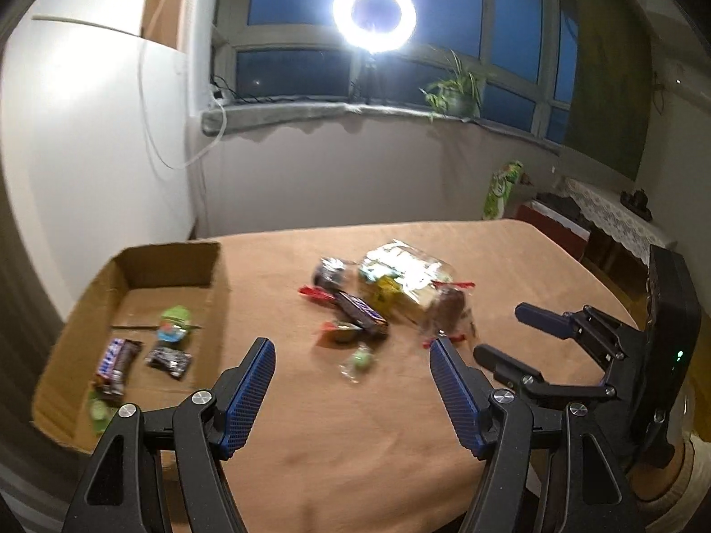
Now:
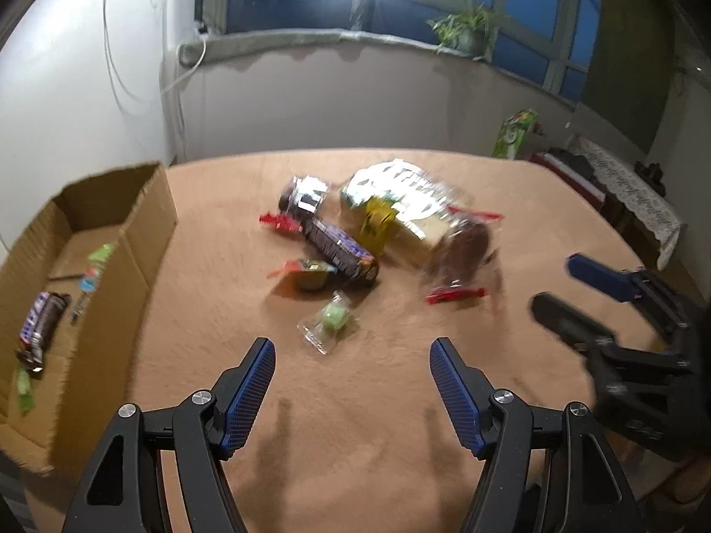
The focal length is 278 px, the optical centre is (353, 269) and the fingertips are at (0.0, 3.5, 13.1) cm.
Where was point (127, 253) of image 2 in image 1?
[209, 315]
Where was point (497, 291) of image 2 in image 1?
[473, 336]
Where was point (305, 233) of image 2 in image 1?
[335, 302]
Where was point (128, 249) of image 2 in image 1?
[210, 314]
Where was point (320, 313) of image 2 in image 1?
[351, 357]
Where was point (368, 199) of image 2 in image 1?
[379, 277]
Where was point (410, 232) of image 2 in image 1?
[409, 299]
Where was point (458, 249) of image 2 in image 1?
[442, 309]
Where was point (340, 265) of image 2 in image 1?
[363, 325]
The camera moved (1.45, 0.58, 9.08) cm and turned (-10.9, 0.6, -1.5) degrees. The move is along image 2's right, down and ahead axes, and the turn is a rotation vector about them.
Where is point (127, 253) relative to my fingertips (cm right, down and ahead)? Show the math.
Match in image 1: (209, 315)
Lens distortion: too large to triangulate
Depth ≈ 13.5 cm
Right of the camera ≈ -14.6 cm
Down from the camera ≈ -1.1 cm
Offset = (right, down, depth) - fingertips = (-14.6, -1.1, 13.5) - (0.0, 3.5, 13.1) = (-14.6, -4.6, 0.4) cm
Between the fingers? no
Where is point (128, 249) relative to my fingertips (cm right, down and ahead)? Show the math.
Match in image 1: (210, 314)
Lens distortion: too large to triangulate
Depth ≈ 13.6 cm
Right of the camera ≈ -14.6 cm
Down from the camera ≈ -1.3 cm
Offset = (right, down, depth) - fingertips = (-14.6, -1.3, 13.6) - (0.0, 3.5, 13.1) = (-14.6, -4.8, 0.5) cm
Between the fingers? no
